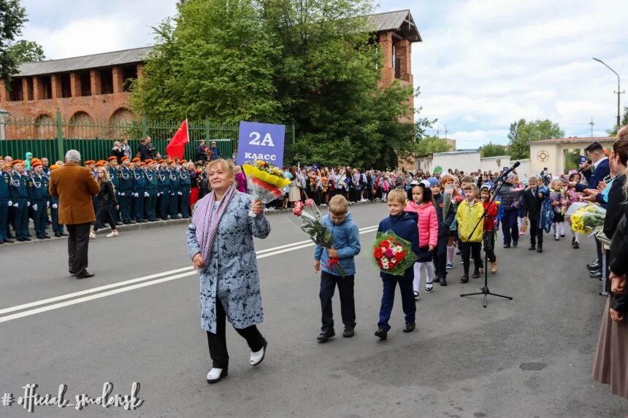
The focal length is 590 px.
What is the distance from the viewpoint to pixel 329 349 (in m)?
5.91

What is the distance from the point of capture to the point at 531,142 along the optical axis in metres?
68.0

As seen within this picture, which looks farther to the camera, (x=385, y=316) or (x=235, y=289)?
(x=385, y=316)

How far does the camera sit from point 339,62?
105 ft

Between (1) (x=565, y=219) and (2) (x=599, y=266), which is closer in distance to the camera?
(2) (x=599, y=266)

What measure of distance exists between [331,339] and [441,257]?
11.8 ft

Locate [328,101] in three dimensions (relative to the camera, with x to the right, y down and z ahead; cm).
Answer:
(81, -607, 3359)

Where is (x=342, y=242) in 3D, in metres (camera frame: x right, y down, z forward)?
(0.30, 0.35, 6.24)

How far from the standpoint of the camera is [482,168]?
186 feet

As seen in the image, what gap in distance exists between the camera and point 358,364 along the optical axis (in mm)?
5453

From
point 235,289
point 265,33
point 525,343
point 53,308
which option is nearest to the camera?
point 235,289

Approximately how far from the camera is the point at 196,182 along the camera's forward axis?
1992 cm

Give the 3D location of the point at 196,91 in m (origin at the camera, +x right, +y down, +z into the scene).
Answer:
(-6.06, -6.08, 30.70)

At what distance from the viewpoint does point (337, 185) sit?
27.3 m

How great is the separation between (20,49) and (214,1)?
167 feet

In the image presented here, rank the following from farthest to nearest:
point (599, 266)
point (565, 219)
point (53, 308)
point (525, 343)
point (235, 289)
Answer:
point (565, 219)
point (599, 266)
point (53, 308)
point (525, 343)
point (235, 289)

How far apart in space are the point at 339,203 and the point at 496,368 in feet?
7.31

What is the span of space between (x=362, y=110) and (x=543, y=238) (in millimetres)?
20231

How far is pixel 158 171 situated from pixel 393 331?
517 inches

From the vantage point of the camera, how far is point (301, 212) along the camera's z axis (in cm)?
573

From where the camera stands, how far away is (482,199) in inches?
419

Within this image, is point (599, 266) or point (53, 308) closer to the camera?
point (53, 308)

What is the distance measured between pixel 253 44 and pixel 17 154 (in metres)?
15.6
